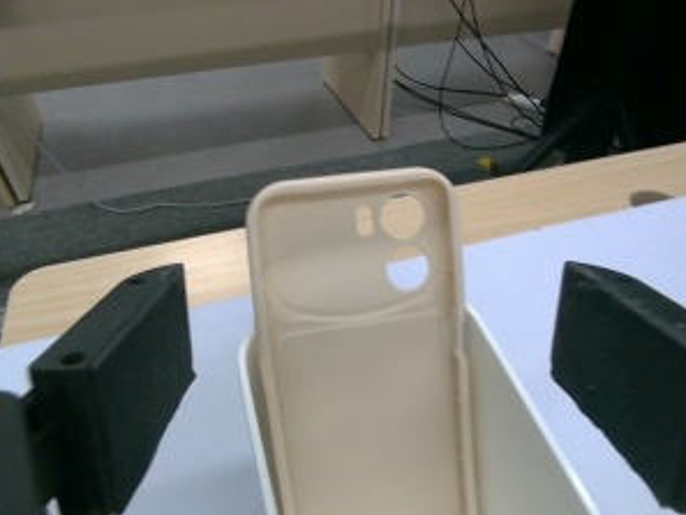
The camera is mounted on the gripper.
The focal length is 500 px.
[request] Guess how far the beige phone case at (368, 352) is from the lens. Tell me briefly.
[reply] Maybe 8.1 inches.
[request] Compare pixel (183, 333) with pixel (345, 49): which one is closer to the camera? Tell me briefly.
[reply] Pixel (183, 333), it seems.
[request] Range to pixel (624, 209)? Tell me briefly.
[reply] I'd estimate 18.1 inches.
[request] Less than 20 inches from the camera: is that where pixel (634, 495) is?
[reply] Yes
